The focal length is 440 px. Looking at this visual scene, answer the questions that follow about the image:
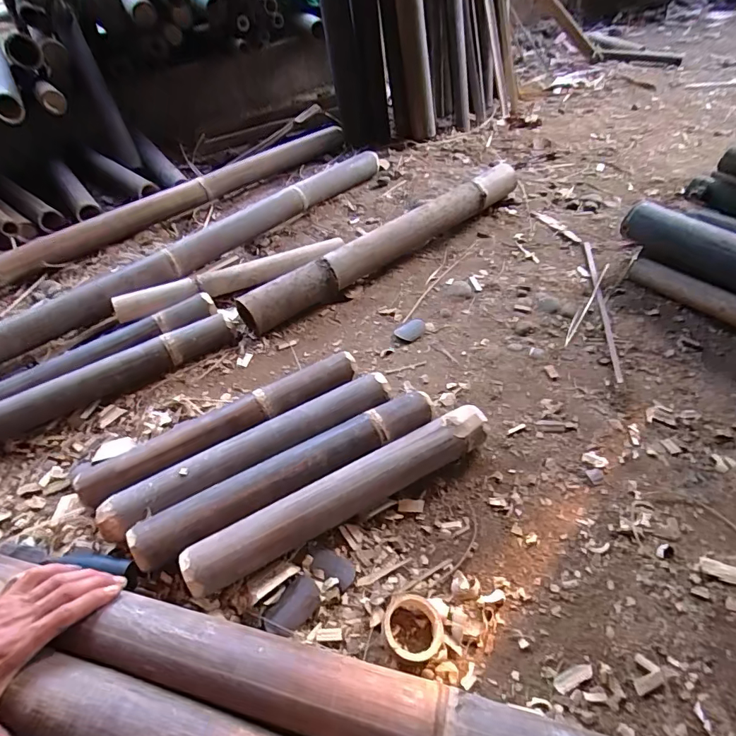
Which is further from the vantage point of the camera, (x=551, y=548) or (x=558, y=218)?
(x=558, y=218)

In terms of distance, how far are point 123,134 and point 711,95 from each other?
1.955m

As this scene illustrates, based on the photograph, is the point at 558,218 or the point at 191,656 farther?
the point at 558,218

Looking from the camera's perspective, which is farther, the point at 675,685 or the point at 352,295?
the point at 352,295

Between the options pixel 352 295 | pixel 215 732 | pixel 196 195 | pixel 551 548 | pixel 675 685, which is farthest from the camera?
pixel 196 195

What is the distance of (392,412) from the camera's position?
1.923 feet

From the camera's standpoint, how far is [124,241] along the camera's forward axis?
3.569ft

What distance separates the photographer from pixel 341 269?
33.82 inches

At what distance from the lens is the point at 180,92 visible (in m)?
1.447

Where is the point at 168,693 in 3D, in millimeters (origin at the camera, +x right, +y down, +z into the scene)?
(-177, 289, 395)

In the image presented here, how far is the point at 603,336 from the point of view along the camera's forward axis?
74.0cm

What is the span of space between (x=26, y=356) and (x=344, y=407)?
63.3 cm

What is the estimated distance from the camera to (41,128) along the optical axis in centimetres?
127.2

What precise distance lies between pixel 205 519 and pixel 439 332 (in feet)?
1.551

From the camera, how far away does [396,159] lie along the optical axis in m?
1.302

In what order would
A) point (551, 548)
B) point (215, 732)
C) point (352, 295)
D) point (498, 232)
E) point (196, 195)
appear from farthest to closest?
point (196, 195) → point (498, 232) → point (352, 295) → point (551, 548) → point (215, 732)

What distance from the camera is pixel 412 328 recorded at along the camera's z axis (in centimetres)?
78.3

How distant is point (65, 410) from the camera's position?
27.37 inches

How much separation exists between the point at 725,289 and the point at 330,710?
2.651 ft

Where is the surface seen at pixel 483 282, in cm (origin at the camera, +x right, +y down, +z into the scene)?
(22.4, -16.5, 86.2)

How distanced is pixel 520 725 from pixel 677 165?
1.371 meters

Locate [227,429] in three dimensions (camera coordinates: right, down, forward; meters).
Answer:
(-0.190, 0.083, 0.600)

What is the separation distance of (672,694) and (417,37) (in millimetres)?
1417
